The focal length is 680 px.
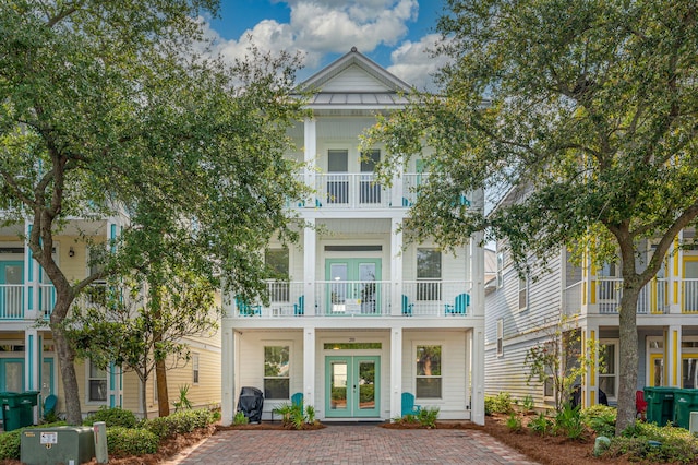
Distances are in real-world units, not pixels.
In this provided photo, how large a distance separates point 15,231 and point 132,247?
9.68 metres

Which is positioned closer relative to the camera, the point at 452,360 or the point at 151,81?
the point at 151,81

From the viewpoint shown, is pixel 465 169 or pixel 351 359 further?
pixel 351 359

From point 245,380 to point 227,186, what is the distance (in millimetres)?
10077

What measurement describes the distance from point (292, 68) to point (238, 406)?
10.6 meters

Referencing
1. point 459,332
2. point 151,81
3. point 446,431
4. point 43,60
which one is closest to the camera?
point 43,60

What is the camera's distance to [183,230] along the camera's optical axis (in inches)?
474

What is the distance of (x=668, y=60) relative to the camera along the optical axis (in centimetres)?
1101

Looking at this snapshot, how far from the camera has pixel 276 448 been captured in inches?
572

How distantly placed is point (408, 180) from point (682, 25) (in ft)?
32.5

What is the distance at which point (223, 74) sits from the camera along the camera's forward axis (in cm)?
1273

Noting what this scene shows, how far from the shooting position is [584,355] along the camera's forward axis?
17938 millimetres

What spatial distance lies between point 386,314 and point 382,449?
519 centimetres

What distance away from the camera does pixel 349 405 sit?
20375 millimetres

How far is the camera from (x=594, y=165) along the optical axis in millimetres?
14195

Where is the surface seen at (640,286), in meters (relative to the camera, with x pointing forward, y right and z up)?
(13.39, 5.76, -1.07)

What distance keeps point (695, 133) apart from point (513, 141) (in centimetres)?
337

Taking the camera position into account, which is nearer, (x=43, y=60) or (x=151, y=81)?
(x=43, y=60)

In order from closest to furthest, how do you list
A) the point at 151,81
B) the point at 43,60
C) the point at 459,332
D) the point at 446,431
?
the point at 43,60, the point at 151,81, the point at 446,431, the point at 459,332

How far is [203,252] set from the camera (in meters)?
12.2

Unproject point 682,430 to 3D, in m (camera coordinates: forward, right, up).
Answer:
(14.00, 6.88, -4.09)

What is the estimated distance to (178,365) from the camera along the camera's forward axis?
21.8m

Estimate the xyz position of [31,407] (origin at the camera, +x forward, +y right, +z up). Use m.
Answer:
(17.17, -8.06, -4.44)
